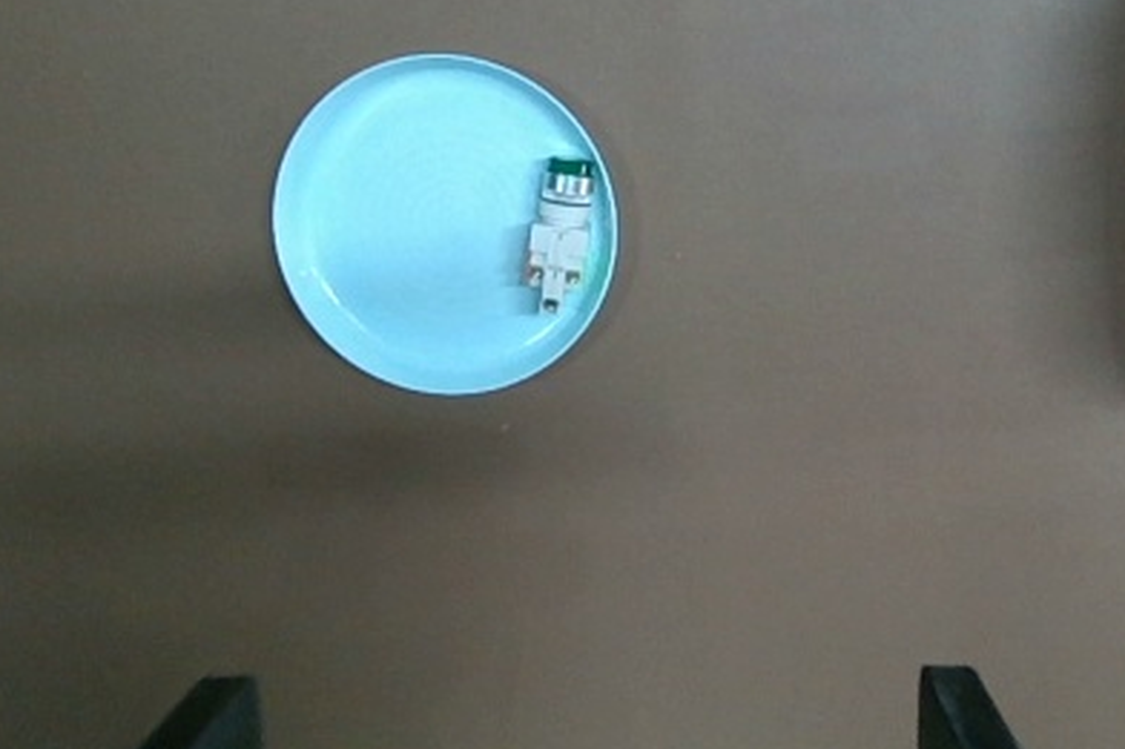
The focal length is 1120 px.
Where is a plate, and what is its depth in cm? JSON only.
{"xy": [411, 170], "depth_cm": 60.3}
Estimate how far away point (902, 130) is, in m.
0.595
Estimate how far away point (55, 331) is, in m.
0.629
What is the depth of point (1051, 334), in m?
0.618
